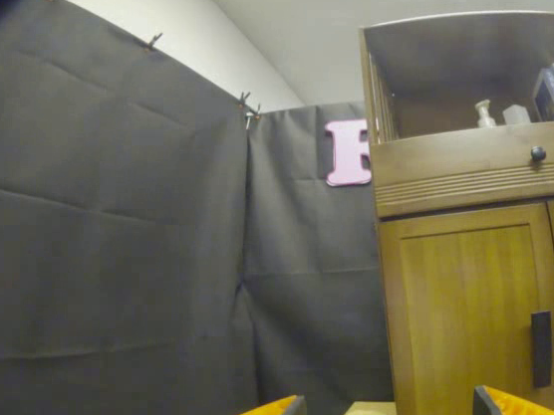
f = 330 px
> How far is the surface at [241, 144] from me, looking through this camera? Measure in mm.
1493 mm
> For this image, is the small round knob near [537, 154] less than 250 mm away from the camera? True or false?
False
> Based on this photo, what's the distance between the surface at [241, 144] and the small round knob near [537, 154]? Measure in mm.
1280 mm
> Distance of the surface at [276, 134] relative to the surface at [459, 412]? Measure in mm.
1387 mm
